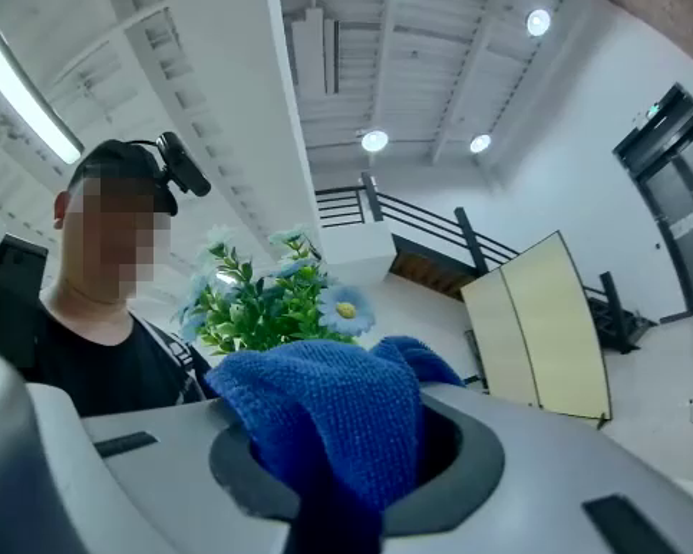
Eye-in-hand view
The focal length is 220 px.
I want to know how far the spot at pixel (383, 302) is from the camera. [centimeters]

452.4

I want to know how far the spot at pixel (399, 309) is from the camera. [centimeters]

446.6

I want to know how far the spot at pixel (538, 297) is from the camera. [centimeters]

179.1

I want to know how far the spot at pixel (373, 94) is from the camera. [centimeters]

386.5

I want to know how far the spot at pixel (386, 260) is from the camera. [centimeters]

349.6

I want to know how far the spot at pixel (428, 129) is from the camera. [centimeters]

486.1

